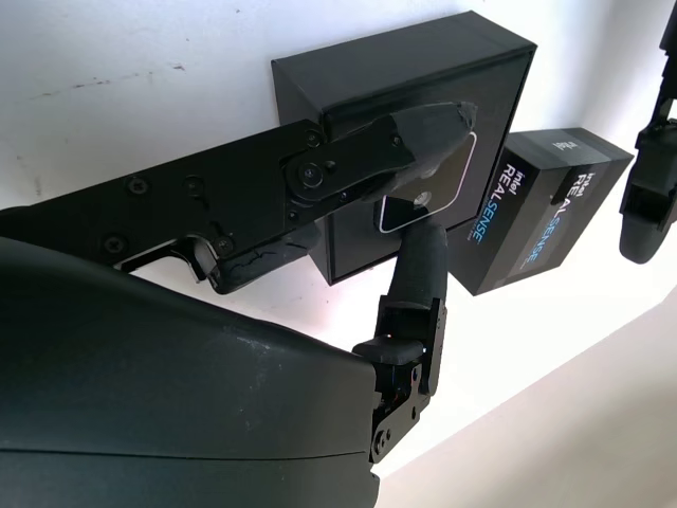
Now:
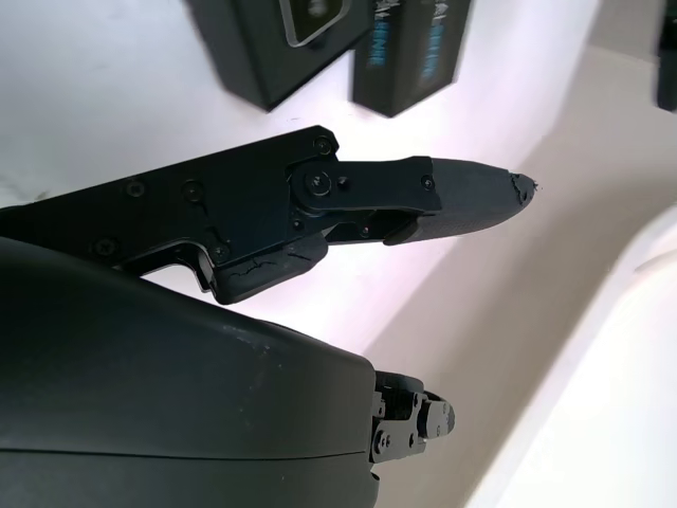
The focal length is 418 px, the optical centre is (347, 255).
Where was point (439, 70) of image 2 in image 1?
[544, 256]
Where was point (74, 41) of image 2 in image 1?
hidden
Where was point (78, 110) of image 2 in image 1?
hidden
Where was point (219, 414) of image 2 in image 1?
on the gripper
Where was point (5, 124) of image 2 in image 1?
hidden
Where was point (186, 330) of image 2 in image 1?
on the gripper
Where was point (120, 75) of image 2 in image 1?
hidden
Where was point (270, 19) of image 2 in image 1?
[361, 205]
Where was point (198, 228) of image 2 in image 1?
on the gripper
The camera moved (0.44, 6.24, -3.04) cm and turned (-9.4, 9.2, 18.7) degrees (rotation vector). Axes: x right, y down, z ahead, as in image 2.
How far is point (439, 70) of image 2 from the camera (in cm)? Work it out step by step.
Same point in image 1: (544, 256)
Lens distortion: small
With the camera's turn undone = (544, 256) rotated by (9.4, -9.2, -18.7) degrees = (451, 139)
Disparity in y = 139 − 70 = 69 px
Pixels from centre = 139 − 255 = -116 px
Depth = (focal length × move down − pixels from centre × move ahead) ÷ disparity = (418 × 6.24 − (-116) × (-3.04)) ÷ 69 = (2608.32 − 352.64) ÷ 69 = 2255.68 ÷ 69 = 32.7 cm
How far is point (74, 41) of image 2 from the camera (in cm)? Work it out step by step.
Same point in image 1: hidden, so can't triangulate
Estimated depth ≈ 16.6 cm
